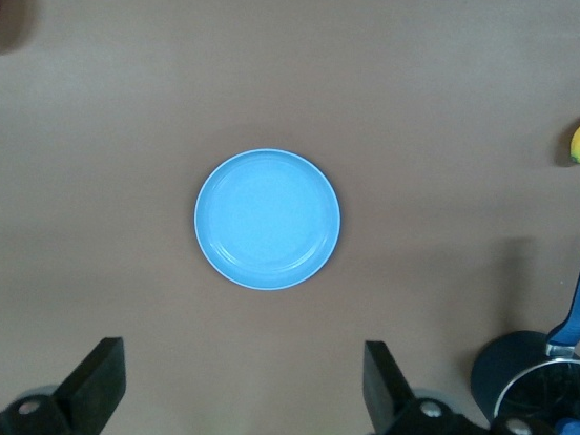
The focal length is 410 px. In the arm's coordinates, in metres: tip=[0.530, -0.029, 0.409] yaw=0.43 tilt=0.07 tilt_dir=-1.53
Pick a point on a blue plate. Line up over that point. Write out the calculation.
Blue plate: pixel (267, 220)
Going straight down, the gripper lands at: (271, 192)
Offset right in the image ≈ -0.007 m
Offset up in the image ≈ -0.039 m
Image right, in the arm's axes = (cos(yaw), sin(yaw)) = (cos(0.43), sin(0.43)) = (0.909, 0.417)
Image up, in the arm's axes = (-sin(yaw), cos(yaw)) = (-0.417, 0.909)
Move = offset right × image right + offset up × image up = -0.007 × (0.909, 0.417) + (-0.039) × (-0.417, 0.909) = (0.010, -0.038) m
Goal = tip + move = (0.530, -0.029) + (0.010, -0.038) = (0.540, -0.067) m
Length of the move = √(0.010² + (-0.038)²) = 0.039 m
Already lined up (within 0.02 m)? 0.039 ≥ 0.02, so no
